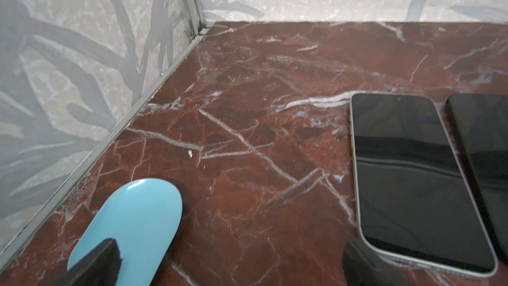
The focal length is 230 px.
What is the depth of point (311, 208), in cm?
17.5
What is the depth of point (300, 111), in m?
0.246
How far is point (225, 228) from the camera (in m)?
0.175
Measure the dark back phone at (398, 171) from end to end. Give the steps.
Real size ≈ 14.5 cm
Endpoints: (368, 93), (437, 268)
Size in the image = √((437 - 368)² + (268 - 93)²) = 188 px
